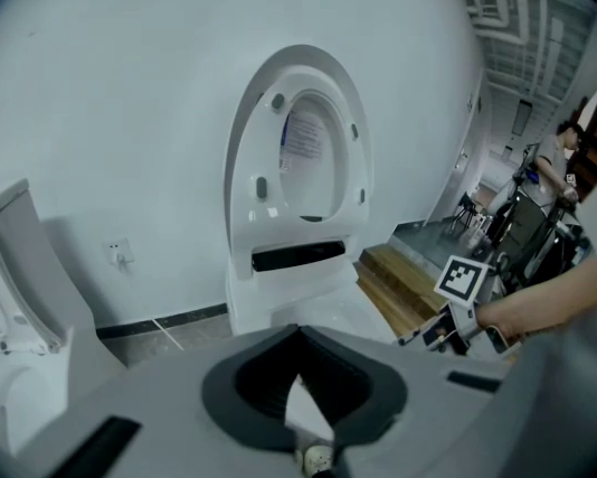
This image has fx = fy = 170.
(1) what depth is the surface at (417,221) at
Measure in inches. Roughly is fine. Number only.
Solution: 62
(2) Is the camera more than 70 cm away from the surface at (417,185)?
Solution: Yes.
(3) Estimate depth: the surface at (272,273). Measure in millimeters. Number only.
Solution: 384
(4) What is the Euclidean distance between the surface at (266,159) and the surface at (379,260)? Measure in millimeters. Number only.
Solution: 1080
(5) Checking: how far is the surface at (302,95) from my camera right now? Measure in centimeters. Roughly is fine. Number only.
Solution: 31
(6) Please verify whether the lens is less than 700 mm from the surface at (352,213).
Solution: Yes.
